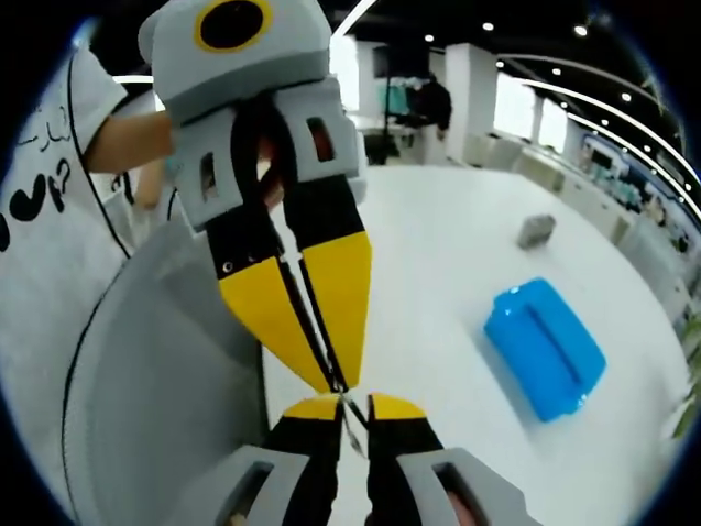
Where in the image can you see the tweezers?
(309,327)

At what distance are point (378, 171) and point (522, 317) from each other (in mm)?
623

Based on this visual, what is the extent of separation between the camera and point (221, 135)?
6.8cm

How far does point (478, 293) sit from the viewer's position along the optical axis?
0.305 metres

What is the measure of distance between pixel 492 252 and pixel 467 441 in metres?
0.338

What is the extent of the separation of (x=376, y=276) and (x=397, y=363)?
0.455ft

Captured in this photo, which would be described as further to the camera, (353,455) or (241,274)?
(353,455)

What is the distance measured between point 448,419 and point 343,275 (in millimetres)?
203

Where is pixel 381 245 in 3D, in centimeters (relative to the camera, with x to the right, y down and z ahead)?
(5.2, -2.9, 39.5)

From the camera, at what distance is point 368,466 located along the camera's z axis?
0.147 meters

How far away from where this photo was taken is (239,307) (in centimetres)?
7.2

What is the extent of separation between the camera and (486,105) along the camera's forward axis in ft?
8.893

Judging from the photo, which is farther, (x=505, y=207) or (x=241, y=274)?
(x=505, y=207)

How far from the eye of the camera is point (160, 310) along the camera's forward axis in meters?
0.279

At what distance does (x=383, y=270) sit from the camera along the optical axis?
34.8 centimetres

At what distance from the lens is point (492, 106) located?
2.724 metres

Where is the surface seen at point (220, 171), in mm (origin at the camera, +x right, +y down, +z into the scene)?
(-47, -34, 70)

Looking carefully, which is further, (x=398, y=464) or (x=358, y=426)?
(x=358, y=426)
